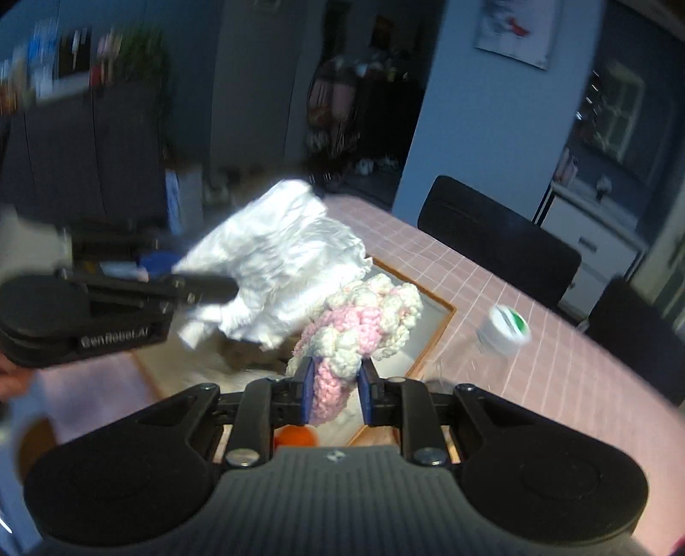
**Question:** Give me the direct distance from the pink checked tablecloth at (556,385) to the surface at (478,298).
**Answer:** 9.2 inches.

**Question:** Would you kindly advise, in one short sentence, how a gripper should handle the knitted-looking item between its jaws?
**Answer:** Please close the jaws gently around its thick part and lift slowly so the yarn doesn't snag.

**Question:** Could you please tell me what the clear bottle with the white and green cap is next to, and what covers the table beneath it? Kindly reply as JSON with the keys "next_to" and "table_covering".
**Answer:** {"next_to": "a shallow tray or box", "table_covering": "a pink checked tablecloth"}

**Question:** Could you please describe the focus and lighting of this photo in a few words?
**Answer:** Soft and somewhat blurry, with a dim background.

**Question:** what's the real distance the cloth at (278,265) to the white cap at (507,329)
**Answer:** 6.0 inches.

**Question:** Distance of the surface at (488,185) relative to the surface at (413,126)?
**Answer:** 78.0 inches.

